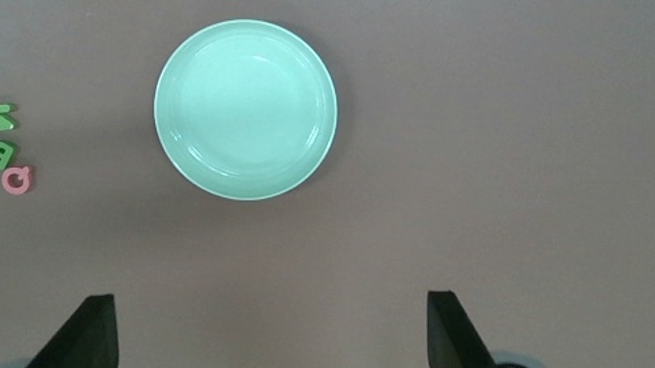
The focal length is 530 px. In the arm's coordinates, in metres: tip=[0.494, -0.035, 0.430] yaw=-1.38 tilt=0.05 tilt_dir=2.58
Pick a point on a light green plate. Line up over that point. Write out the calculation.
Light green plate: at (244, 93)
Going straight down, the gripper lands at: (306, 104)
Gap right in the image ≈ -0.070 m
Gap up in the image ≈ 0.013 m
Image right, in the arm's axes = (cos(yaw), sin(yaw)) = (cos(-1.38), sin(-1.38)) = (0.190, -0.982)
Image up, in the arm's axes = (-sin(yaw), cos(yaw)) = (0.982, 0.190)
Move = gap right * image right + gap up * image up = -0.070 * (0.190, -0.982) + 0.013 * (0.982, 0.190) = (-0.001, 0.071) m
Target = tip + move = (0.494, -0.035) + (-0.001, 0.071) = (0.493, 0.036) m
Distance to move = sqrt((-0.001)^2 + 0.071^2) = 0.071 m
Lined up before moving (within 0.02 m)? 0.071 >= 0.02, so no
